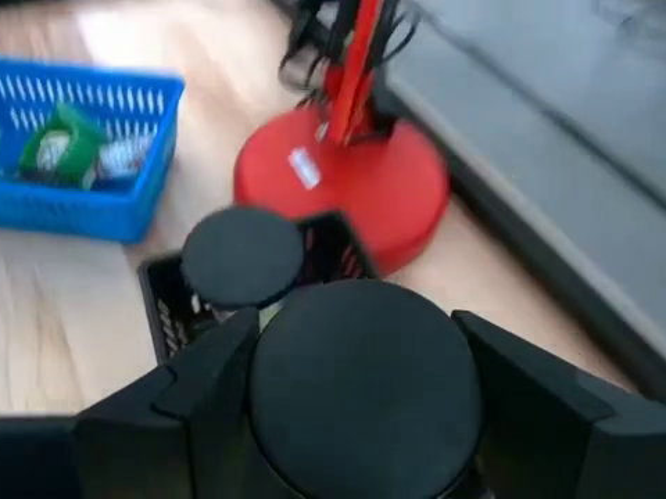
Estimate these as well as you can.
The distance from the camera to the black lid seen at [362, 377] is 8.6 centimeters.
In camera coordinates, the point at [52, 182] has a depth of 26.7 centimeters.
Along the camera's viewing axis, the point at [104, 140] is 28.7 centimeters out.
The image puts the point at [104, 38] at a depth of 41.4 centimeters.
